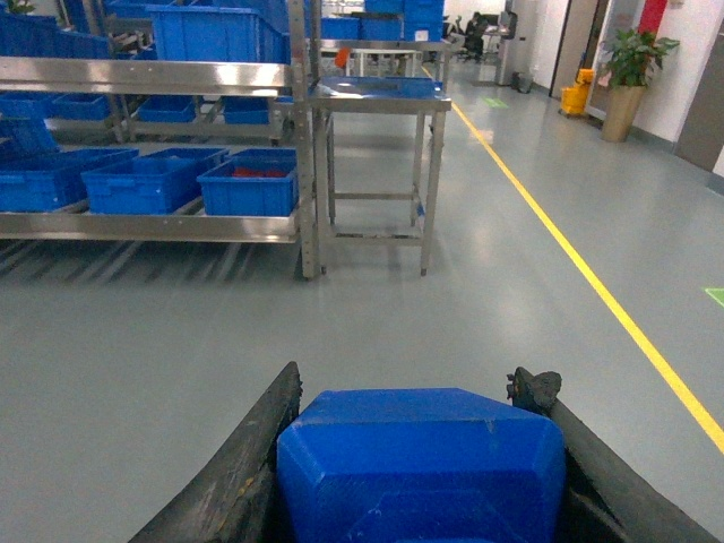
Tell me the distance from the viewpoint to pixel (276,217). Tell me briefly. The photo places pixel (276,217) at a depth of 179.9 centimetres.
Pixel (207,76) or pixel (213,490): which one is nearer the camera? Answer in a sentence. For pixel (207,76) versus pixel (213,490), closer to the camera is pixel (213,490).
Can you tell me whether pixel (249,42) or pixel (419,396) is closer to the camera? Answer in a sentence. Comparing pixel (249,42) with pixel (419,396), the nearer to the camera is pixel (419,396).
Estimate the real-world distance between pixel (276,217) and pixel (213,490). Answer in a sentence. Measured in 3D, the distance from pixel (276,217) to pixel (213,490) is 179.6 centimetres.
